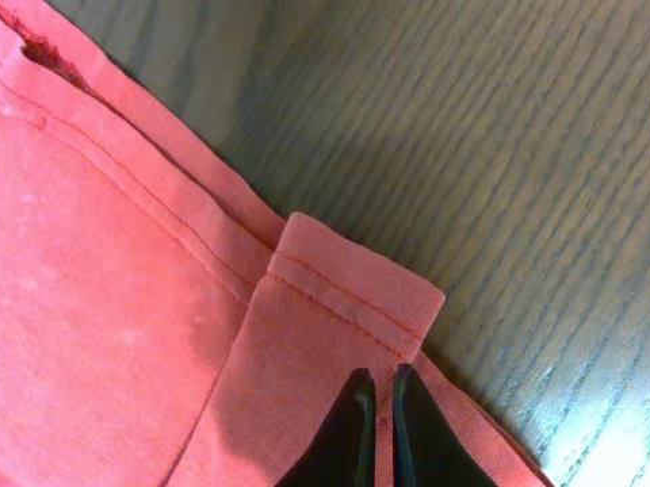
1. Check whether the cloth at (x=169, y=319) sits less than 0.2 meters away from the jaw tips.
Yep
